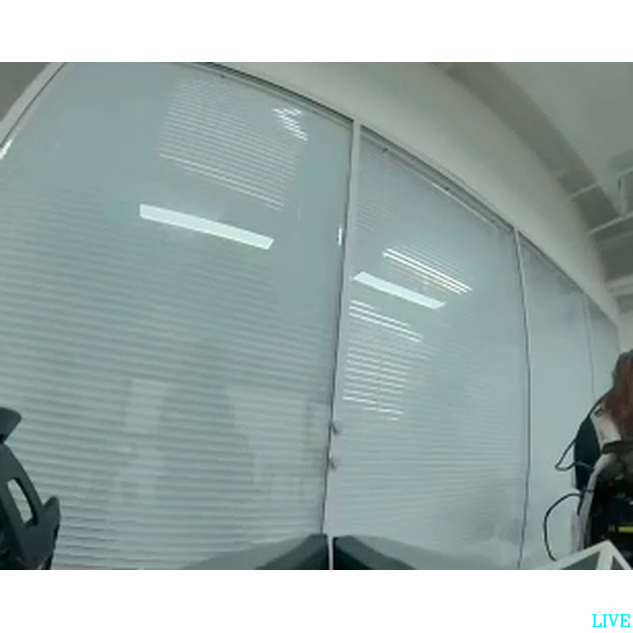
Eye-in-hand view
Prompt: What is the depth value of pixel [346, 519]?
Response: About 74.5 centimetres.

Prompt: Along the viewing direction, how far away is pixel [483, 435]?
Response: About 110.3 centimetres.

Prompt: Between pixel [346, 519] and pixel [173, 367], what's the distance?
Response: About 62.2 centimetres.

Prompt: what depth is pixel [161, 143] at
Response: About 84.8 centimetres.

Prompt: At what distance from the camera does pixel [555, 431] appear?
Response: About 142.2 centimetres.

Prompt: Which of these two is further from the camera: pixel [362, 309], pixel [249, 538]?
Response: Pixel [362, 309].

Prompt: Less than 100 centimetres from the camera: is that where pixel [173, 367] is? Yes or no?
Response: Yes.

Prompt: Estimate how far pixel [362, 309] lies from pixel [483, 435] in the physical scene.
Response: About 74.3 centimetres.

